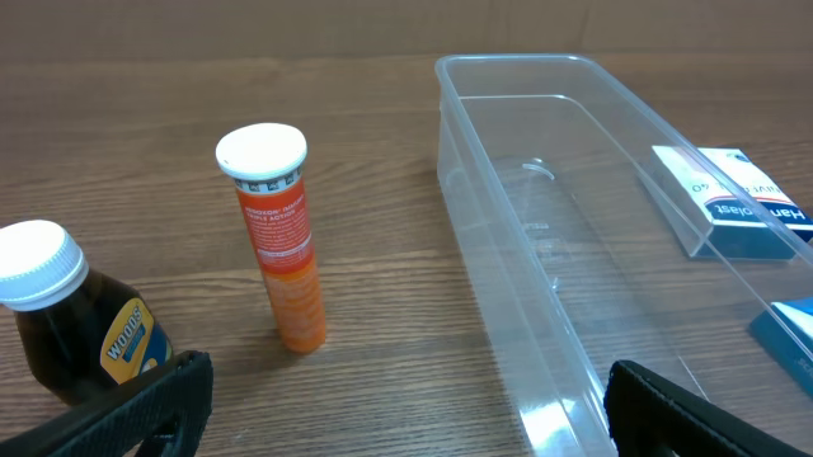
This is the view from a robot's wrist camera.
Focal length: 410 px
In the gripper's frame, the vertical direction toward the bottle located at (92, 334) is down.
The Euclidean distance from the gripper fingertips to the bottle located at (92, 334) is 148 millimeters.
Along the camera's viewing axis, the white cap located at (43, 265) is 144 millimeters out.
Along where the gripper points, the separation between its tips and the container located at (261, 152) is 80 millimeters.
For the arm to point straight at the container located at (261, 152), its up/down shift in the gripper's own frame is 30 millimeters up.
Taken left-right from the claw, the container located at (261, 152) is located 54 millimeters to the left.
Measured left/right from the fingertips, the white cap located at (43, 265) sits 128 millimeters to the left.
